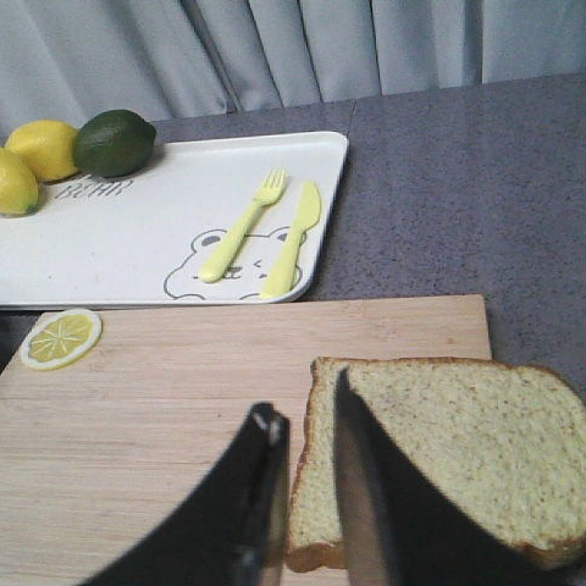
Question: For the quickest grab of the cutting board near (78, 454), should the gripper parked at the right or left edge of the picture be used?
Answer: Left.

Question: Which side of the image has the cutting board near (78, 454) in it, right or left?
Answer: Left.

